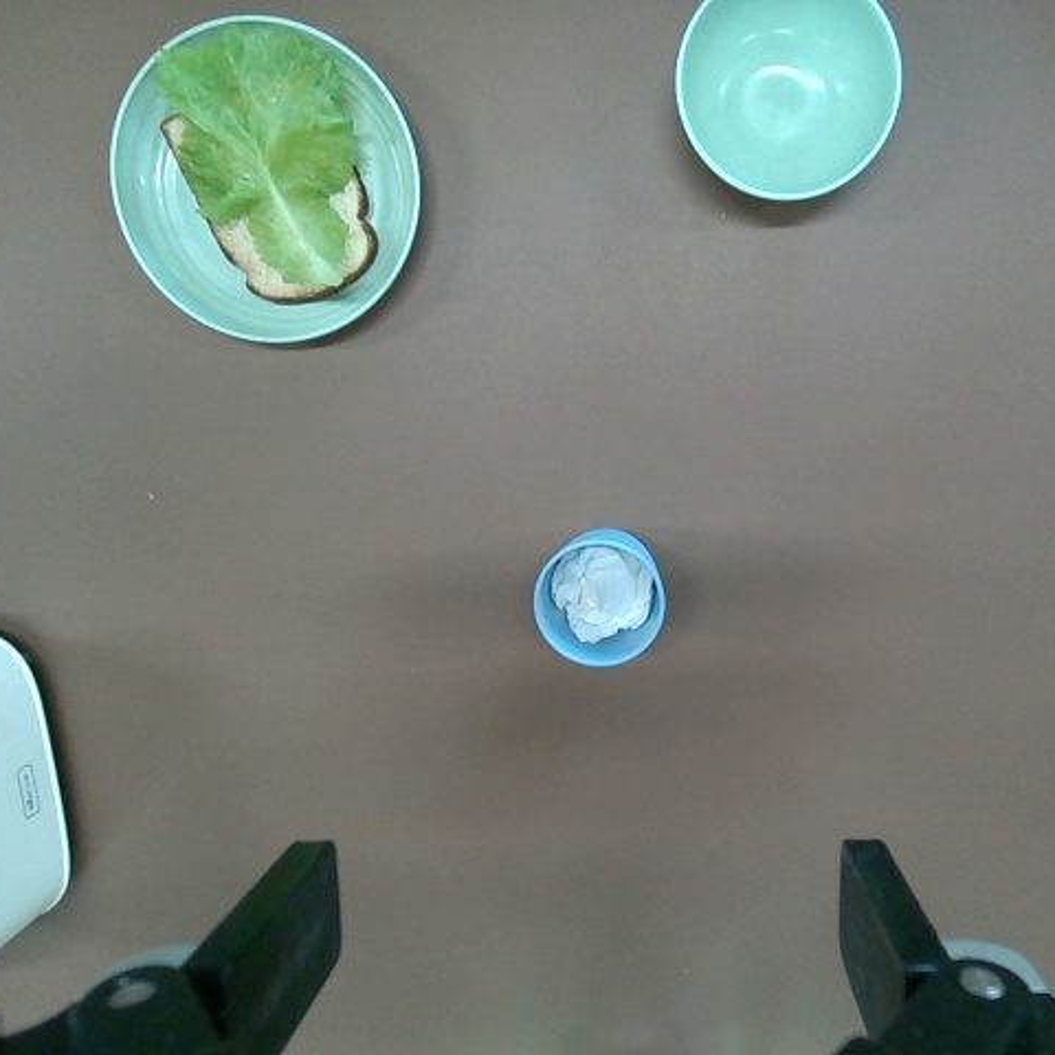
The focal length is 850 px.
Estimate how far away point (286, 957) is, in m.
0.128
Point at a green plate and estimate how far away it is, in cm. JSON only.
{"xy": [172, 242], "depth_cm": 56.3}
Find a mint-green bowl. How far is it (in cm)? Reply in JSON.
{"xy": [787, 86], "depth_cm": 53.9}
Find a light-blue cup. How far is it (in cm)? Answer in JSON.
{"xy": [618, 649], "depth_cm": 54.9}
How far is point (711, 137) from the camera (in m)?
0.536
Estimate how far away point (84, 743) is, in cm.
64.4
